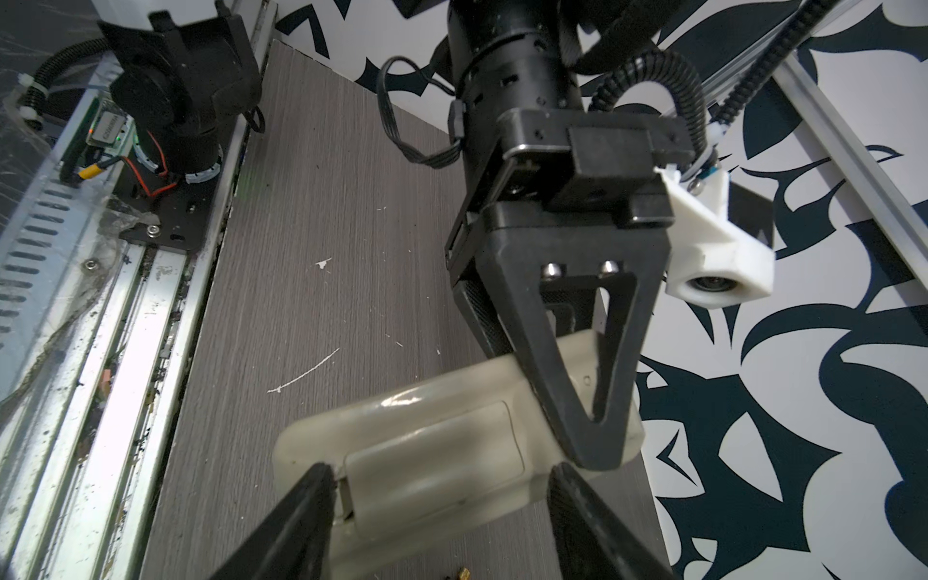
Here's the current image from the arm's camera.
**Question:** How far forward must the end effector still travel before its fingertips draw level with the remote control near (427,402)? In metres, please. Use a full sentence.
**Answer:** Along the tool axis, the remote control near (427,402) sits beyond the tool tip by 0.020 metres.

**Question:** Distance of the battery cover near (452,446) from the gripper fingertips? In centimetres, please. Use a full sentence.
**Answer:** Distance from the claw tips to the battery cover near (452,446) is estimated at 1.3 centimetres.

